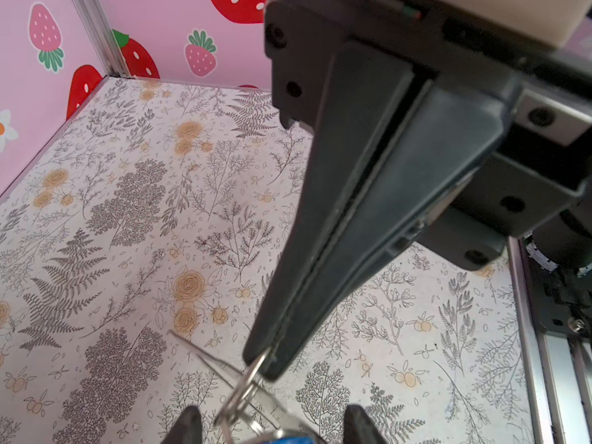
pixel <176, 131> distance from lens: 57 cm.
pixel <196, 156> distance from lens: 54 cm.
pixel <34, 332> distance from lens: 38 cm.
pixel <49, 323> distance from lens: 38 cm.
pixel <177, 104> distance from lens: 62 cm.
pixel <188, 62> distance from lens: 70 cm.
